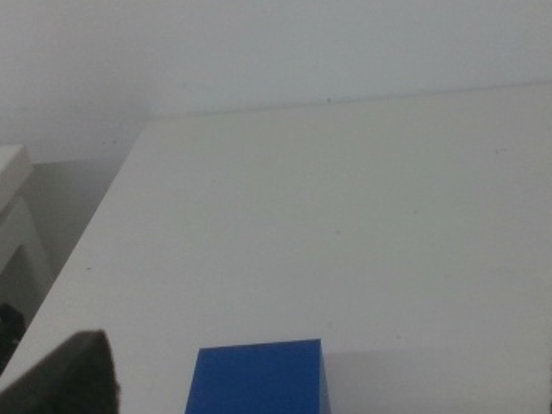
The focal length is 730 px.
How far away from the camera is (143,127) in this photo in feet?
2.179

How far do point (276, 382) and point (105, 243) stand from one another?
0.248 metres

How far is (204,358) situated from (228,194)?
0.236 metres

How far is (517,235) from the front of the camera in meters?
0.423

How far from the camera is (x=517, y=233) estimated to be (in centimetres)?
42.4

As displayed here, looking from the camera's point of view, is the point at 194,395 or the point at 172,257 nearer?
the point at 194,395

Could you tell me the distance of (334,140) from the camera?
576 mm

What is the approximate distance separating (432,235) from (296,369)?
0.182m

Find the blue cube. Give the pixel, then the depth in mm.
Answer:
(255,406), 274 mm

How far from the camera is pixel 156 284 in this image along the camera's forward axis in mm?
443

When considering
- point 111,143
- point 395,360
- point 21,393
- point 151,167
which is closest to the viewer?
point 21,393

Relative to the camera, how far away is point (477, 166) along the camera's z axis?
502 millimetres

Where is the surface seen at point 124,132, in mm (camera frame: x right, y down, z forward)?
(-138, -68, 670)

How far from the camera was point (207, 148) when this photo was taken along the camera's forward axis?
0.603 metres

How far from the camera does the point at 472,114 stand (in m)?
0.575

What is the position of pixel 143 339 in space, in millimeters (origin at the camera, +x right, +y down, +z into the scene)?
(-72, 72, 402)

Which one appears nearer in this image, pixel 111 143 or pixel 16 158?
pixel 16 158

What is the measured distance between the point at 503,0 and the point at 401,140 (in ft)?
0.462
